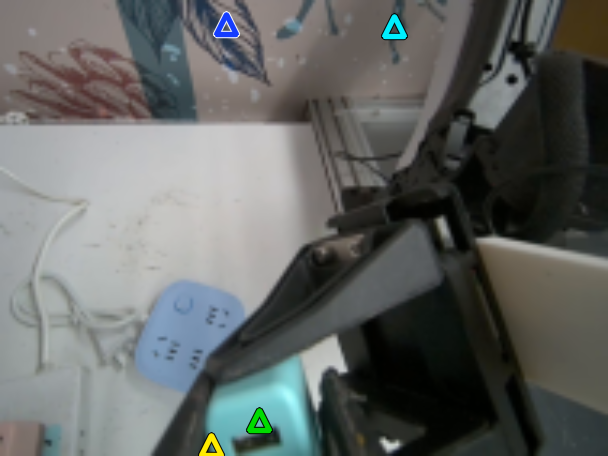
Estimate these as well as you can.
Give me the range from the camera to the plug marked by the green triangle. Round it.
Close to 7 cm.
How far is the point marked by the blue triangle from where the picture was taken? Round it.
41 cm.
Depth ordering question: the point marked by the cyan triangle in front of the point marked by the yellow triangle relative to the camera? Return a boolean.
false
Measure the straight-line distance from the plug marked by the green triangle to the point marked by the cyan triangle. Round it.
It comes to 56 cm.
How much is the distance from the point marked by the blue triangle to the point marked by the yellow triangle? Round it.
Around 49 cm.
